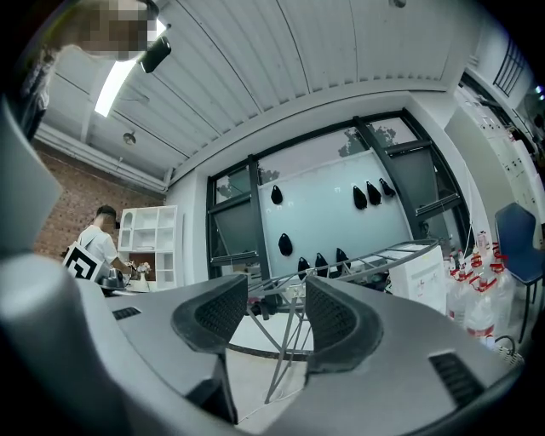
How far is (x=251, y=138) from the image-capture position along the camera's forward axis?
1681 mm

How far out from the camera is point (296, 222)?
1496mm

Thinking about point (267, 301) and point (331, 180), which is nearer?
point (267, 301)

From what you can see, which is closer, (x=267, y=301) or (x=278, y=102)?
(x=267, y=301)

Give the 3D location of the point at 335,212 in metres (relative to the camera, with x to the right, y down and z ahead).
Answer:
(0.693, -0.009, 1.347)

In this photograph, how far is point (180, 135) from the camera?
5.288 ft

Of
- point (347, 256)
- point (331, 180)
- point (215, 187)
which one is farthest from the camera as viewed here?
point (215, 187)

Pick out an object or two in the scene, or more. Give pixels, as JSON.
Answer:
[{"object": "rack", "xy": [358, 260]}]

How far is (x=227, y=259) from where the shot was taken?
1.660 metres

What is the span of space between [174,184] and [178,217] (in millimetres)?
1214

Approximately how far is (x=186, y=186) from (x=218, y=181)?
0.609 m

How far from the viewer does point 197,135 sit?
1707 mm

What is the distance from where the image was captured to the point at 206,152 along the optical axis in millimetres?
1925

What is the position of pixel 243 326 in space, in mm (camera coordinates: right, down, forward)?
(-305, 1149, 1045)

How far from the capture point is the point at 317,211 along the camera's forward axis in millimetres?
1433

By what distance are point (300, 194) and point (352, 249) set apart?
0.864 metres

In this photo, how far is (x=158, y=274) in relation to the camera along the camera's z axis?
130.1 centimetres

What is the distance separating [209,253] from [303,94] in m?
2.672
